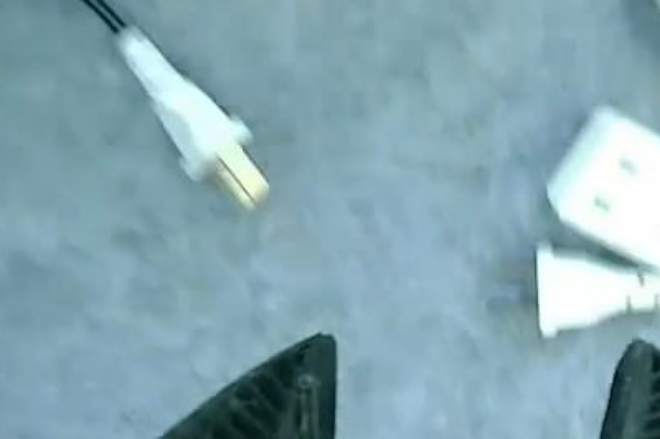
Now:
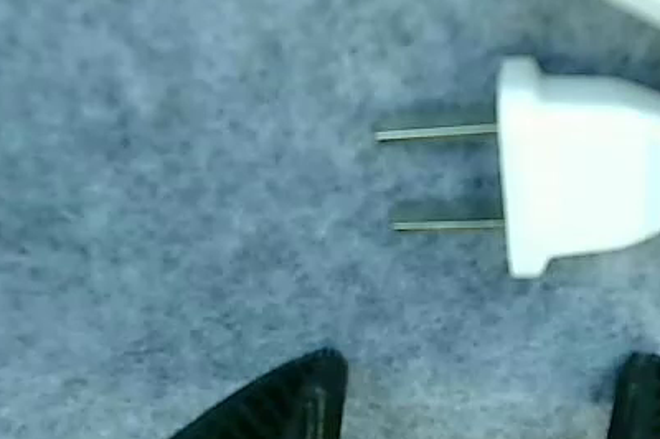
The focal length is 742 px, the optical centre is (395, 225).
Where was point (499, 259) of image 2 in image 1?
[534, 334]
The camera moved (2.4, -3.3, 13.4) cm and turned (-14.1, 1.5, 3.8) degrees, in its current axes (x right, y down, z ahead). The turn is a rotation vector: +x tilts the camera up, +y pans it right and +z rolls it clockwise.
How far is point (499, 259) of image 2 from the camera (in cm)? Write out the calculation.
Same point in image 1: (534, 334)
Lens distortion: small
Corrected for the turn = (534, 334) rotated by (14.1, -1.5, -3.8) degrees = (514, 142)
Disparity in y = 142 - 259 = -117 px
Pixels from centre = 142 - 225 = -83 px
Depth = (focal length * move down - pixels from centre * move ahead) / disparity = (742 * (-3.3) - (-83) * 13.4) / (-117) = (-2448.6 - (-1112.2)) / (-117) = -1336.4 / (-117) = 11.4 cm
